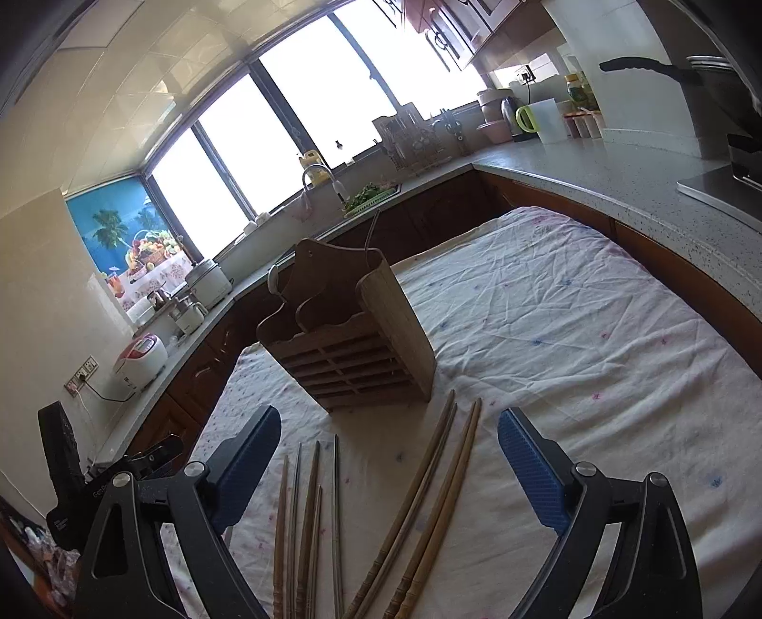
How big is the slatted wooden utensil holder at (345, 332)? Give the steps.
True span ≈ 19.0 cm
Edges: (295, 249), (377, 404)
Apparent span = √((377 − 295)² + (404 − 249)²) = 175 px
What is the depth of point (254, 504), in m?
0.275
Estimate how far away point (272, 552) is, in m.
0.212
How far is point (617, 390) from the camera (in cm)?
17.7
